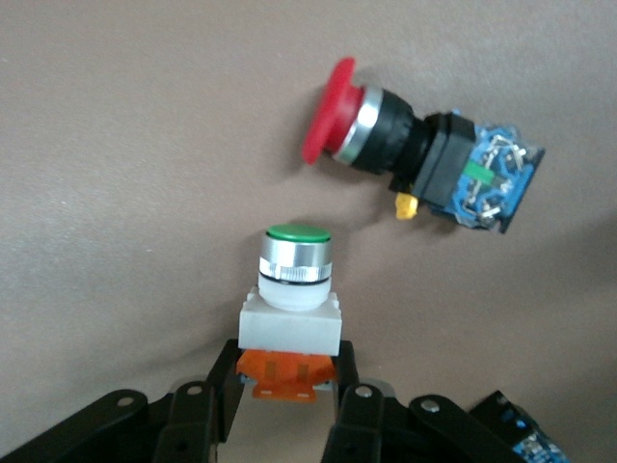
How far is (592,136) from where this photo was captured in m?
0.153

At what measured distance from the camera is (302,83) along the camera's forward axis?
147mm

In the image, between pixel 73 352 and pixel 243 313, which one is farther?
pixel 73 352

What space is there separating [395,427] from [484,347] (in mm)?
80

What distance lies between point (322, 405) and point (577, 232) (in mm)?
135

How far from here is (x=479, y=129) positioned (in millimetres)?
125

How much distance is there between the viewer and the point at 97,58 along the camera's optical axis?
0.144 m

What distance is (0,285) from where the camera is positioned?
0.518 feet

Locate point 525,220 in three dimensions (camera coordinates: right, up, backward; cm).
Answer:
(9.1, 0.6, -15.8)

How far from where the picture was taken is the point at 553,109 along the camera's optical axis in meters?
0.151

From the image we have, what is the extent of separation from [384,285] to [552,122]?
0.316 ft

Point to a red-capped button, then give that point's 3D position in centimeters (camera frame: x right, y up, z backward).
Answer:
(415, 158), at (3.5, 2.6, -12.6)

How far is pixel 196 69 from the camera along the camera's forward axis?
0.477 feet

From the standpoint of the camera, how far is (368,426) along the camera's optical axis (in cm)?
9.6

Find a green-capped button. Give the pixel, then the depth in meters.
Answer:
(293, 289), 0.130 meters

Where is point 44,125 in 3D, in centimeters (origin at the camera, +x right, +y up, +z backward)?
(-10.6, 4.4, -14.7)

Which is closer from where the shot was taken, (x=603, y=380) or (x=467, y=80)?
(x=467, y=80)

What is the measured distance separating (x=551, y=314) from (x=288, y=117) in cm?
14.4
